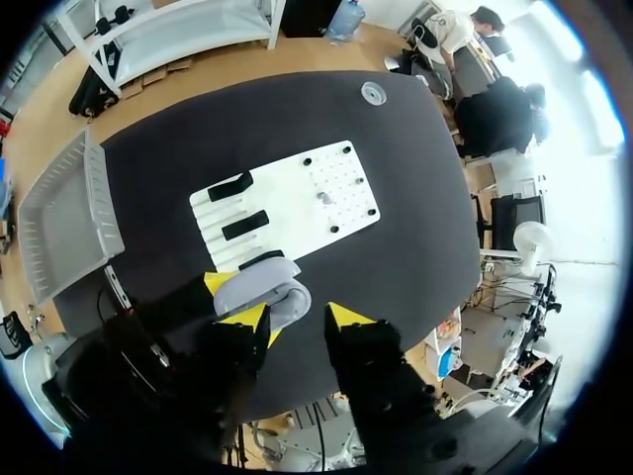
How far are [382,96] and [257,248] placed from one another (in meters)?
0.426

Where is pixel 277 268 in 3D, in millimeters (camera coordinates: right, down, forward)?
(-13, 18, 99)

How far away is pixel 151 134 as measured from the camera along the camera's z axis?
0.271m

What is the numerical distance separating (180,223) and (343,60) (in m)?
1.643

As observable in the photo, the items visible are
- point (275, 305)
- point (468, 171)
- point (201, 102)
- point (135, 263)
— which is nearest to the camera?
point (275, 305)

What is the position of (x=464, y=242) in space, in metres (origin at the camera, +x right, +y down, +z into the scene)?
(0.451, 0.034, 0.463)

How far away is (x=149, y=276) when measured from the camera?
0.275 meters

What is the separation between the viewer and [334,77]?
360 millimetres

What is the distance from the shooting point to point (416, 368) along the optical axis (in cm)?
121.6

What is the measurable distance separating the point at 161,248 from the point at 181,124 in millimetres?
217

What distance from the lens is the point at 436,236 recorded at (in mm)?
426

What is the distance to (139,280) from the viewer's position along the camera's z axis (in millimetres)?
269

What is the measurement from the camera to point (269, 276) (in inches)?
3.81

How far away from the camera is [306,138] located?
343 millimetres

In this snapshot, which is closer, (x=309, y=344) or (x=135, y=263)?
(x=135, y=263)

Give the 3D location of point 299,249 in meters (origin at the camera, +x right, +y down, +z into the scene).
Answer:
(-0.008, 0.030, 0.334)

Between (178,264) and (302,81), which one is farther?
(302,81)

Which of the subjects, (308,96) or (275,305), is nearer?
(275,305)

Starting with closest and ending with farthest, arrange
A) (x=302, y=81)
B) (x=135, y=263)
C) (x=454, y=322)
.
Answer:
(x=135, y=263)
(x=302, y=81)
(x=454, y=322)

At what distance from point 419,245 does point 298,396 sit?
0.419m

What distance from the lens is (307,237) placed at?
33.7cm

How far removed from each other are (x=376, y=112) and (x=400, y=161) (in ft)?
0.398

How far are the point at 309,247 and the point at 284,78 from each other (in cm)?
33.1
